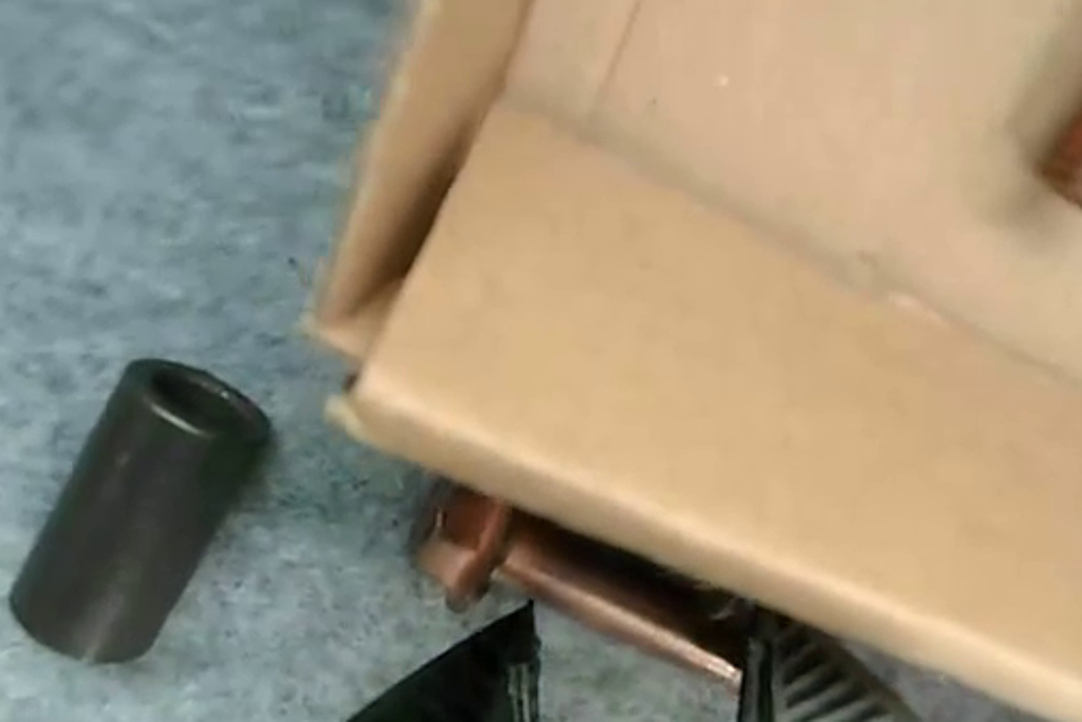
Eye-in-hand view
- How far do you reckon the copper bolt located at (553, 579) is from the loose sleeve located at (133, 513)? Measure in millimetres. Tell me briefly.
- Somewhere around 50 mm.
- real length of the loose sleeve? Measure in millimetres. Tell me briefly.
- Probably 37 mm.
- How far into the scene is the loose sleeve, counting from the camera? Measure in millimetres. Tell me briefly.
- Estimated at 109 mm.
